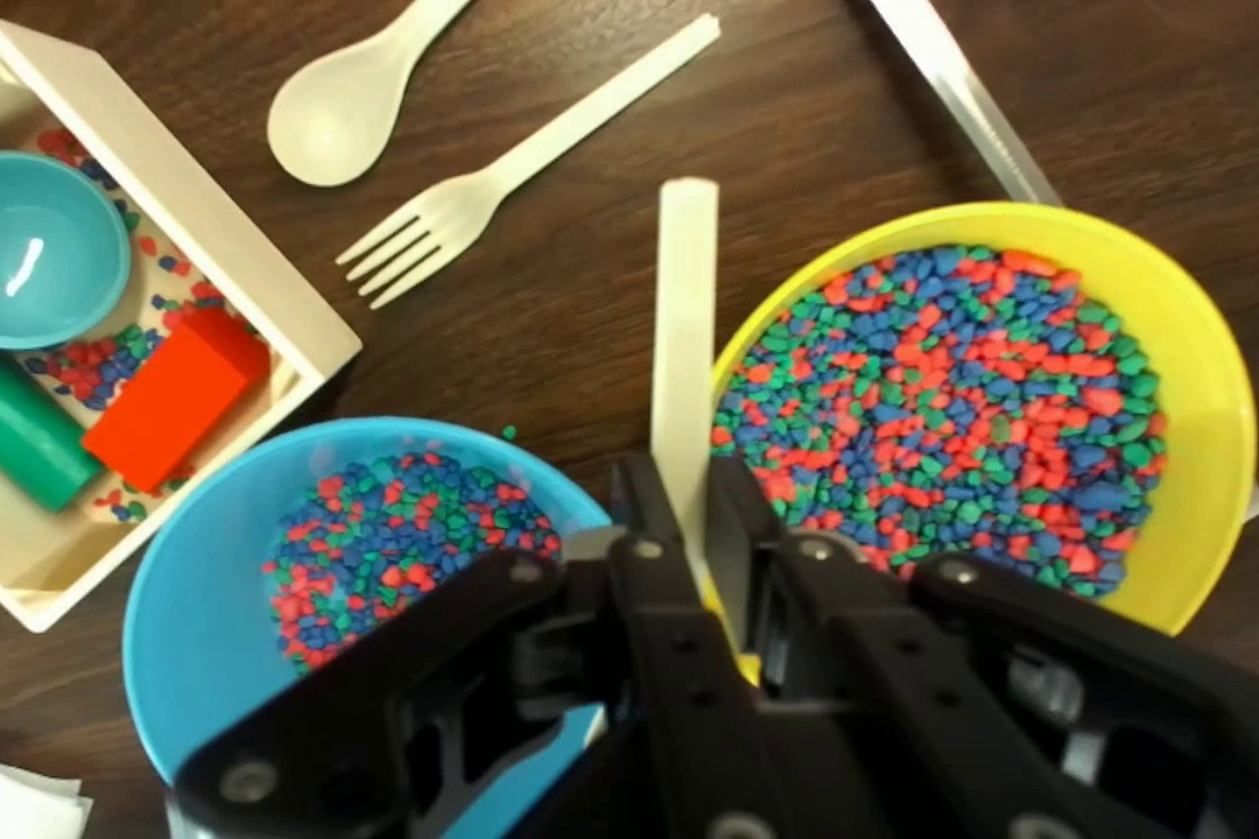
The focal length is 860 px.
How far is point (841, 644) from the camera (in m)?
0.10
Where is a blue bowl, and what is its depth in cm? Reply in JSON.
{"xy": [197, 605], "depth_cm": 29.8}
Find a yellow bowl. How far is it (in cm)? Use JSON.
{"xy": [1211, 396], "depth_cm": 25.7}
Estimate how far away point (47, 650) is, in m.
0.35
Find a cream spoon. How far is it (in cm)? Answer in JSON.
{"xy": [688, 303], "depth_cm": 16.5}
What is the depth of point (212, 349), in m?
0.28
